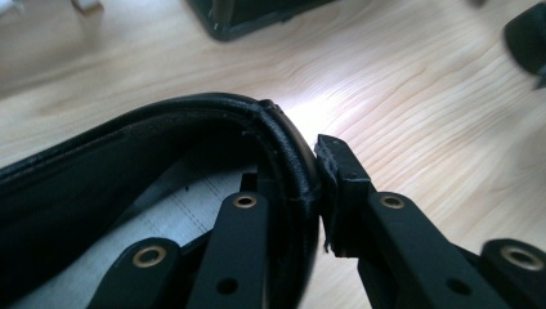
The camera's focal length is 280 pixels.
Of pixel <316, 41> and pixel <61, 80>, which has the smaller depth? Pixel <61, 80>
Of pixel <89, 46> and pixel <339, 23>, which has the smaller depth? Pixel <89, 46>
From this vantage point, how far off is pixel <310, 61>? 241 millimeters
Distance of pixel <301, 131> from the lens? 220 millimeters
